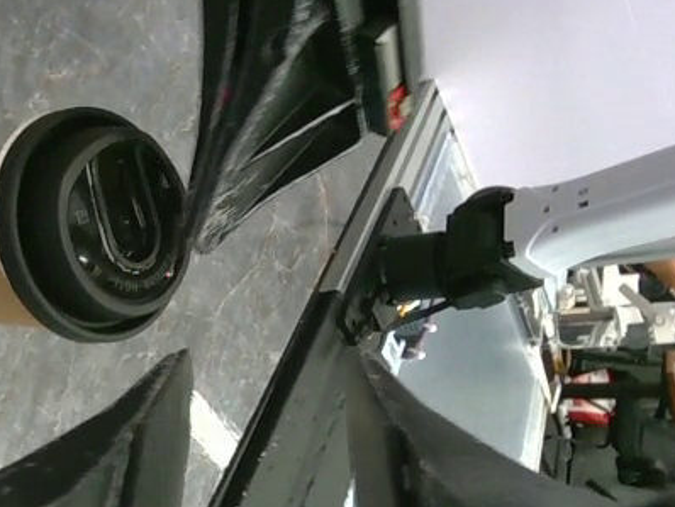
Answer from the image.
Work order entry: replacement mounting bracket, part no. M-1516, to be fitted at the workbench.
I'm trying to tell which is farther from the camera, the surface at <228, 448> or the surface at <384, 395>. the surface at <228, 448>
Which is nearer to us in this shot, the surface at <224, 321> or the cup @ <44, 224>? the cup @ <44, 224>
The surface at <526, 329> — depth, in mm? 1069mm
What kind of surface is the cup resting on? It is on a grey surface with a marbled, veined pattern.
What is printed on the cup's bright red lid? The lid is black rather than red, and its raised lettering is hard to make out fully.
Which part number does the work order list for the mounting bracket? M-1516
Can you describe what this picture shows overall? A takeaway cup with a black lid sits on a grey, marbled surface next to a black object with angular hollows. A metal rail runs diagonally across the view, with a white arm attached by a black mount on its far side. Dark, blurry gripper fingers show along the bottom, and there is clutter in the background on the right.
